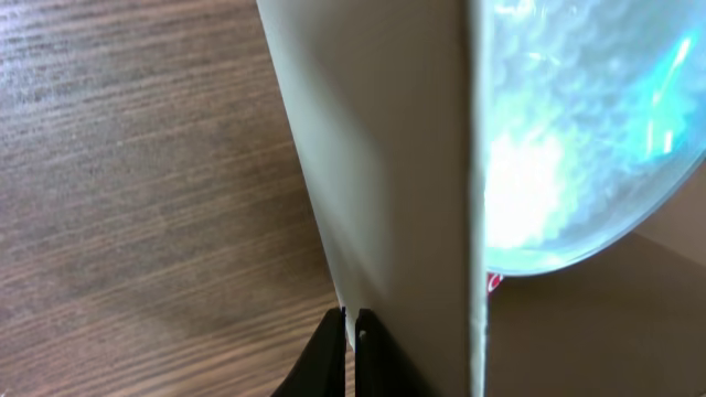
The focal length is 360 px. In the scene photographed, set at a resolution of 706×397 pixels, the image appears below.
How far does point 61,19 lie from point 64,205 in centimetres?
5.5

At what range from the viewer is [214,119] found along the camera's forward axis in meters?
0.119

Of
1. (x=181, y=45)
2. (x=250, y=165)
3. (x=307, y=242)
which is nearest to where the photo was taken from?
(x=181, y=45)

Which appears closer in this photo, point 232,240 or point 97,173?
point 97,173

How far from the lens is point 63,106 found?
103mm

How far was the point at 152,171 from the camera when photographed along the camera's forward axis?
0.119m

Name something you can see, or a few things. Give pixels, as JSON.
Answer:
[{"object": "jar lid", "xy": [584, 131]}]

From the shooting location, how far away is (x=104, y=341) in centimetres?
13.9

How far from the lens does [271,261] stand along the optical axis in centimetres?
15.0

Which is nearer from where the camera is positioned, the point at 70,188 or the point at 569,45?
the point at 70,188

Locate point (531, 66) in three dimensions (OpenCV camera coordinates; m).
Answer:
(0.067, -0.050, 0.134)

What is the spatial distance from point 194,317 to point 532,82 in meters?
0.165

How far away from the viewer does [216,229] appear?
0.135 meters

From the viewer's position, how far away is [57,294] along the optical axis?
0.410ft

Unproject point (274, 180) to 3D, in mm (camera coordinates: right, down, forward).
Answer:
(-30, -7, 135)

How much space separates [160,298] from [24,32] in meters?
0.095

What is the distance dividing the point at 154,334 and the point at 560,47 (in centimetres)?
19.6

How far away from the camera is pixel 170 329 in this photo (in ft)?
0.483
